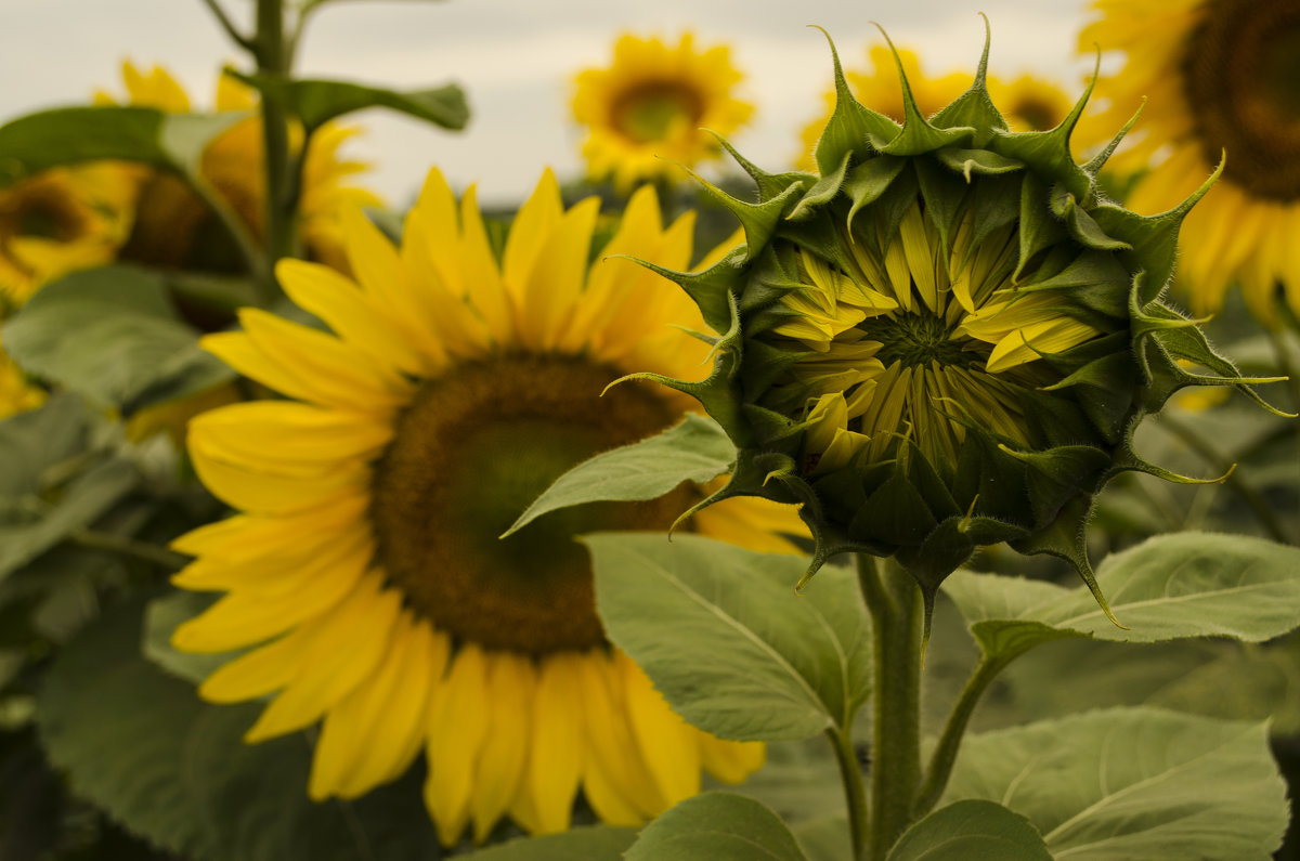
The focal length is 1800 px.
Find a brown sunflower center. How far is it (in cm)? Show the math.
Location: (495, 483)
Opposite edges: (451, 631), (568, 357)
Apparent span = sqrt((568 - 451)**2 + (631 - 357)**2) = 298 px
Actual span ~ 10.4 cm
Distance = focal length * actual span / apparent span = 1800 * 10.4 / 298 = 62.8 cm
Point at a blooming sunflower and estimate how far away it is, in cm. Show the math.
Location: (434, 513)
Opposite edges: (440, 175), (450, 842)
Apparent span = sqrt((450 - 440)**2 + (842 - 175)**2) = 667 px
Actual span ~ 22.6 cm
Distance = focal length * actual span / apparent span = 1800 * 22.6 / 667 = 61.0 cm
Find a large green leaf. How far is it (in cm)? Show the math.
Location: (736, 634)
Opposite edges: (593, 569), (869, 693)
Apparent span = sqrt((869 - 593)**2 + (693 - 569)**2) = 303 px
Actual span ~ 8.0 cm
Distance = focal length * actual span / apparent span = 1800 * 8.0 / 303 = 47.5 cm
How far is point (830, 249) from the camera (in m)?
0.386
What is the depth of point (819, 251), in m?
0.386
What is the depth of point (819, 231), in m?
0.389
